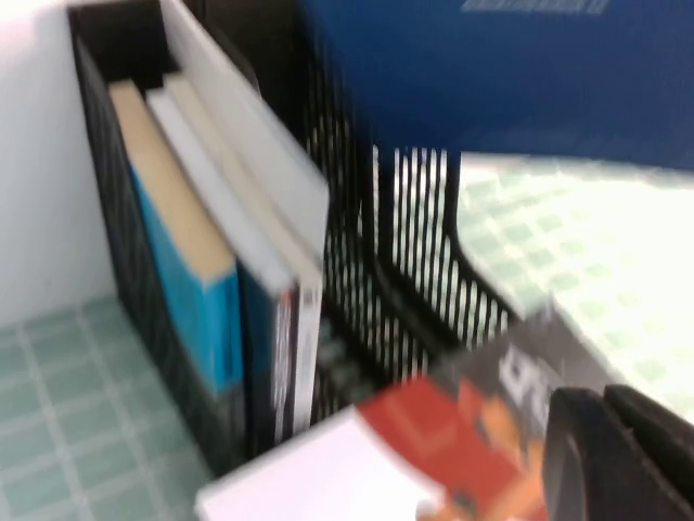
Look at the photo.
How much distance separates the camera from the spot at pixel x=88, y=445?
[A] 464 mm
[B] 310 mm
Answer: A
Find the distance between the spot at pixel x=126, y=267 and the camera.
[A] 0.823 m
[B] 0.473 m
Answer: B
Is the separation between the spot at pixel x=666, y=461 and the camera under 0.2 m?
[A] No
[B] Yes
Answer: B
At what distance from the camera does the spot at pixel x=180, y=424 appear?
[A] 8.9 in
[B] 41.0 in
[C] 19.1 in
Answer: C
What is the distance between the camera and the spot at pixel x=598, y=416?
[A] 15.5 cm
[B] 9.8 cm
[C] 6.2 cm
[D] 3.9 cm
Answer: B
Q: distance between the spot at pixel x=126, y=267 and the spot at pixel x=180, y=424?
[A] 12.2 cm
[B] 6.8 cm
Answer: A
